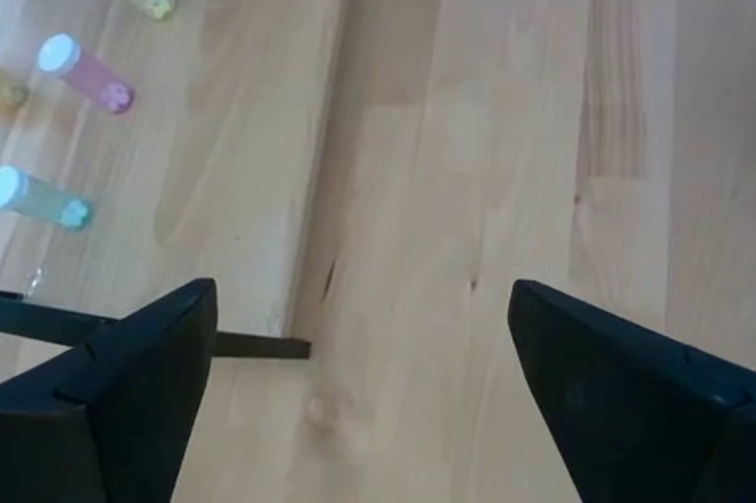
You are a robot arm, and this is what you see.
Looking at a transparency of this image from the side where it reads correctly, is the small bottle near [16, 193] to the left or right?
left
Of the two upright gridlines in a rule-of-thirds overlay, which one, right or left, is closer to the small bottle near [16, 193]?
left
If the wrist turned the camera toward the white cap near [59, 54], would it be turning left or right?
left
